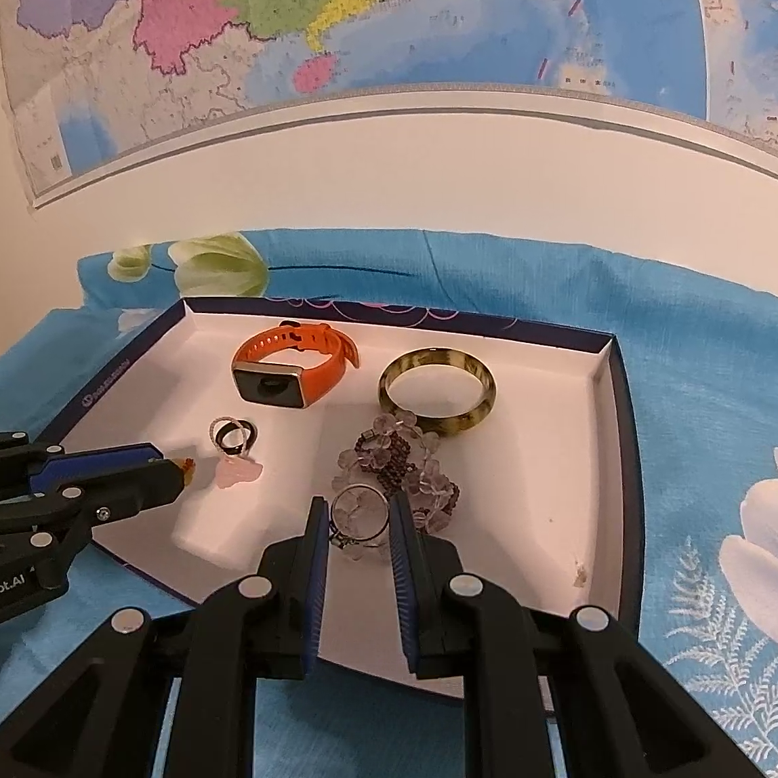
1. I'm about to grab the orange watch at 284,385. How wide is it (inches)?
The true width of the orange watch at 284,385 is 2.8 inches.
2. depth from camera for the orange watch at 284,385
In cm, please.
Relative to the camera, the orange watch at 284,385 sits at a depth of 21.6 centimeters.
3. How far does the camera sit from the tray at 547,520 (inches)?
The camera sees the tray at 547,520 at a depth of 6.1 inches.
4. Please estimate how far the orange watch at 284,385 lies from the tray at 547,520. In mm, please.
The estimated distance from the tray at 547,520 to the orange watch at 284,385 is 145 millimeters.
